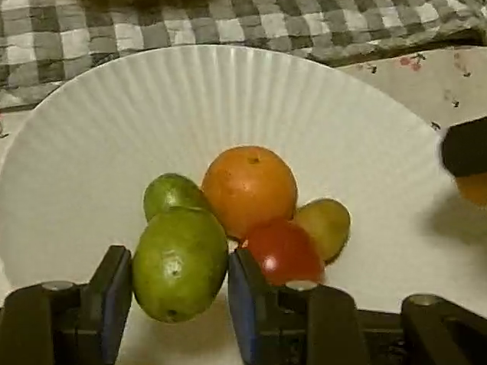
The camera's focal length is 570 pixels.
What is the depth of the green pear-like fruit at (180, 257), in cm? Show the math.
True span: about 3.2 cm
Opposite edges: (170, 323), (188, 208)
Span in pixels = sqrt((188 - 170)^2 + (323 - 208)^2) = 116 px
Depth = focal length * true span / span in pixels = 570 * 3.2 / 116 = 15.7 cm
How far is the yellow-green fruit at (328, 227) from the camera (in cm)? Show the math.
True span: about 2.5 cm
Opposite edges: (310, 201), (343, 248)
Span in pixels = sqrt((343 - 310)^2 + (248 - 201)^2) = 57 px
Depth = focal length * true span / span in pixels = 570 * 2.5 / 57 = 25.0 cm
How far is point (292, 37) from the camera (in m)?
0.348
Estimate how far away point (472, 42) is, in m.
0.387
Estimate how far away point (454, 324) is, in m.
0.085
